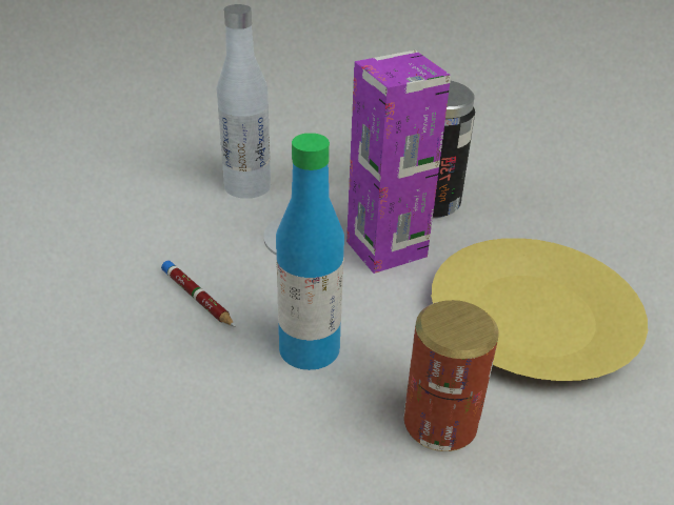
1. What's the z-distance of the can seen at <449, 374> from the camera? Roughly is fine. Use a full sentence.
In this image, the depth of the can seen at <449, 374> is roughly 58 cm.
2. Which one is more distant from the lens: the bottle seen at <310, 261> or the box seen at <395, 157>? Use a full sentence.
Of the pair the bottle seen at <310, 261> and the box seen at <395, 157>, the one farther out is the box.
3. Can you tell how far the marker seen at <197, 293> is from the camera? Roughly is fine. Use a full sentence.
Measured from the camera, the marker seen at <197, 293> is 77 cm away.
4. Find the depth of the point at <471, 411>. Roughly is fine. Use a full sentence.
The camera sees the point at <471, 411> at a depth of 61 cm.
